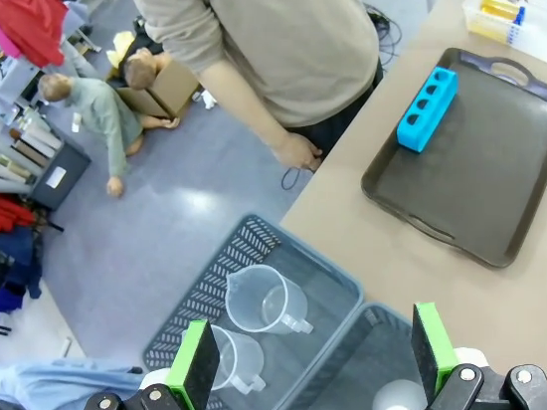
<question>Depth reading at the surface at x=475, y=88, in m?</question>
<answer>0.609</answer>
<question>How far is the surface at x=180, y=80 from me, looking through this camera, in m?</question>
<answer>2.144</answer>
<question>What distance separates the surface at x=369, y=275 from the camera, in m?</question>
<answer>0.561</answer>
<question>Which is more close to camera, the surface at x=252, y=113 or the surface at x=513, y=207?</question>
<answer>surface at x=513, y=207</answer>
